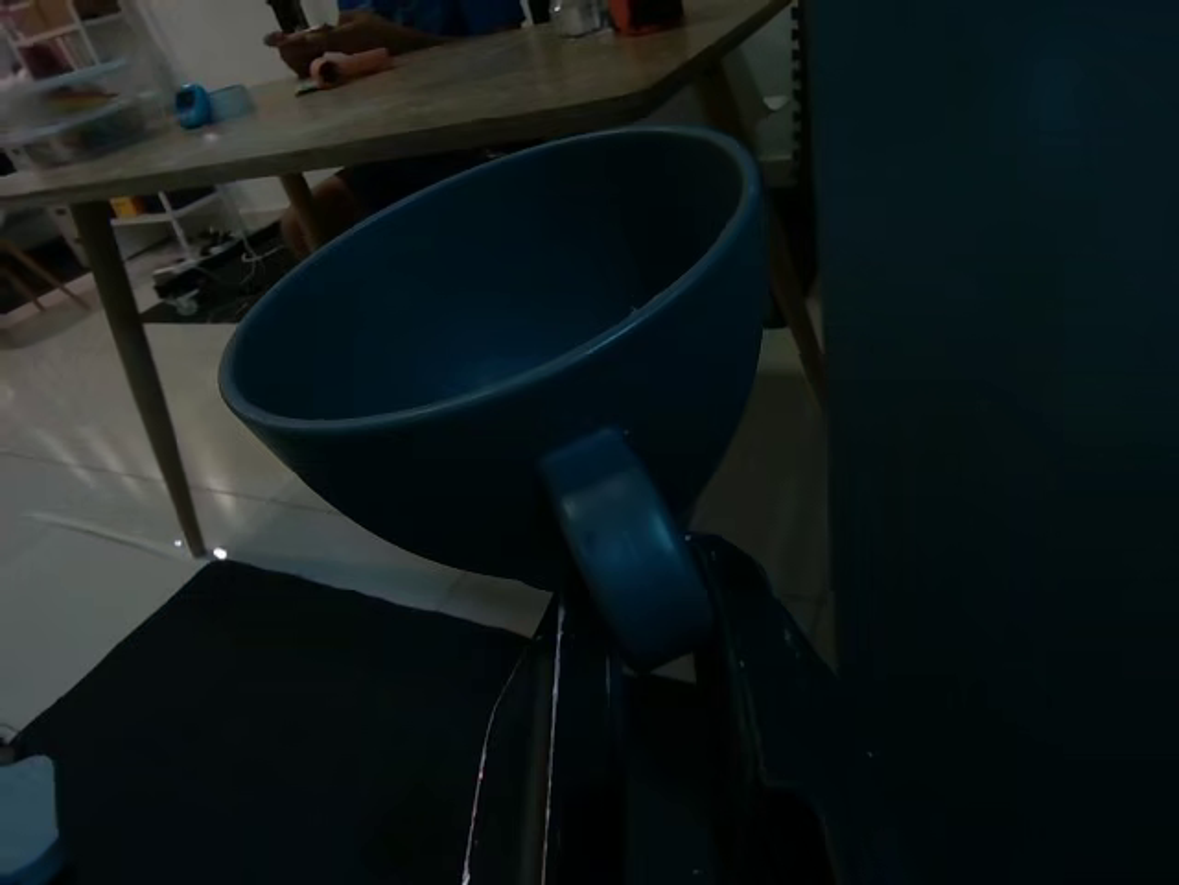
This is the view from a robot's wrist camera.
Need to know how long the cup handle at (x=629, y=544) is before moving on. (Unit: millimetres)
27 mm

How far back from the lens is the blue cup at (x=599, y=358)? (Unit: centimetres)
8.8 cm

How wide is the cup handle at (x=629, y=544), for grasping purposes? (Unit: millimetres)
12 mm

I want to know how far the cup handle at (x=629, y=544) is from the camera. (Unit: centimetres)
7.9 cm

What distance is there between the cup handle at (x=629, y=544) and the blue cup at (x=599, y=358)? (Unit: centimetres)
2.2 cm

